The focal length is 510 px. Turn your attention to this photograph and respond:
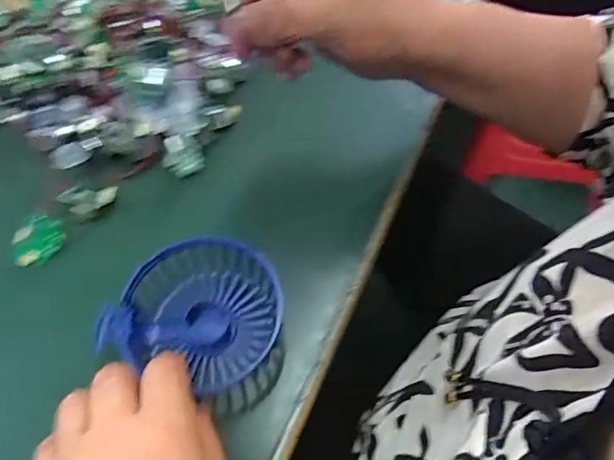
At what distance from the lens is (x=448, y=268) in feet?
2.057

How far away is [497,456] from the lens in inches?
10.67

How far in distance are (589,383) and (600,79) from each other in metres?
0.207

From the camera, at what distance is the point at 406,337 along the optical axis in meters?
0.644

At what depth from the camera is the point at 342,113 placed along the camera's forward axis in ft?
1.395

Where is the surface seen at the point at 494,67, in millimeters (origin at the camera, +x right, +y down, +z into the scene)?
(119, -103, 328)

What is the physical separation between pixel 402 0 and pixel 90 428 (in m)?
0.262

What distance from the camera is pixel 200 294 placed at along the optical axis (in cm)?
31.3

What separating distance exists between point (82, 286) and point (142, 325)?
101 millimetres

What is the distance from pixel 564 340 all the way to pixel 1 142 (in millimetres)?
401

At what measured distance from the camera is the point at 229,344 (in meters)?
0.300

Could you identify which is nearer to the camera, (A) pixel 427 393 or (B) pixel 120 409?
(B) pixel 120 409

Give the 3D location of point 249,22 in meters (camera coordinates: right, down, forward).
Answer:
(-0.029, -0.104, 0.256)

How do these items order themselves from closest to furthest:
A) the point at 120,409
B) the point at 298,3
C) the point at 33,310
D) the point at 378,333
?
the point at 120,409, the point at 298,3, the point at 33,310, the point at 378,333

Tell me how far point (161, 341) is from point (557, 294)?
0.226 meters

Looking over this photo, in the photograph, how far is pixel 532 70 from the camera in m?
0.339

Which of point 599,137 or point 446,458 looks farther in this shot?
point 599,137

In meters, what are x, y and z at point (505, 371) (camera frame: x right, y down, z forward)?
(0.112, 0.080, 0.291)

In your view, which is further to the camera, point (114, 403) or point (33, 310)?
point (33, 310)

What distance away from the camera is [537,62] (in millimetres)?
339

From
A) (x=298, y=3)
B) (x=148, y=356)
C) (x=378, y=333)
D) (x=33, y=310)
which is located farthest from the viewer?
(x=378, y=333)

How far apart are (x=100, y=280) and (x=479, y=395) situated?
273 mm

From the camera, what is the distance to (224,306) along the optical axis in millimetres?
311
